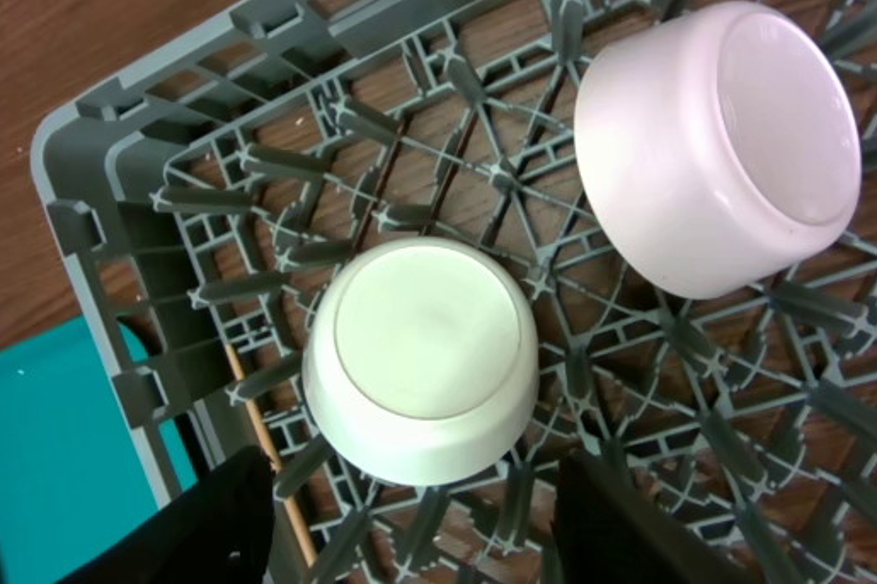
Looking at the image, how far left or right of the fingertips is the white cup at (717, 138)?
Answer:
9.9 cm right
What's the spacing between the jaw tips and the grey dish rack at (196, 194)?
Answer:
24.6 cm
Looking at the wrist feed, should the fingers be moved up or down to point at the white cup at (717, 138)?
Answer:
Up
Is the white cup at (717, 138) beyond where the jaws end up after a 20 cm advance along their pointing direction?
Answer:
No
